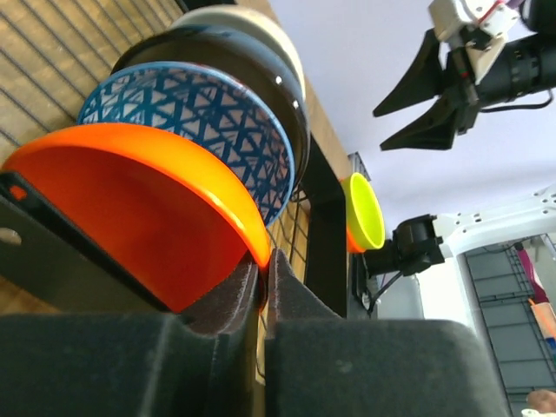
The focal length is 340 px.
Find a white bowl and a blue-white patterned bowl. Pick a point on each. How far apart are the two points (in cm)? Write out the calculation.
White bowl: at (240, 17), depth: about 21.8 cm
Blue-white patterned bowl: at (189, 100), depth: about 19.9 cm
Gap in the image plane: about 6.6 cm
Depth gap = 21.8 - 19.9 = 1.9 cm
Total distance = sqrt(gap in the image plane^2 + depth gap^2) = sqrt(6.6^2 + 1.9^2) = 6.9 cm
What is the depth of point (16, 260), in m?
0.127
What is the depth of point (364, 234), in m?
0.444
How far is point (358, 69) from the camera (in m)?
0.723
